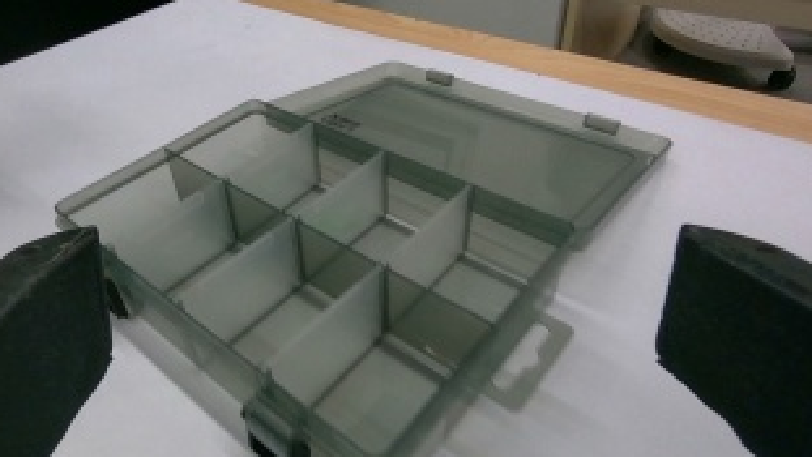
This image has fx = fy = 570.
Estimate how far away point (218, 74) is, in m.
0.47
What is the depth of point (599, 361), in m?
0.22
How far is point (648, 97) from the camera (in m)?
0.42
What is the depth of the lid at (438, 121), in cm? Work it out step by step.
True span: about 19.6 cm
Edges: (331, 84), (628, 189)
Apparent span = sqrt((628 - 331)^2 + (189 - 84)^2) = 315 px
Distance = focal length * true span / apparent span = 570 * 19.6 / 315 = 35.5 cm
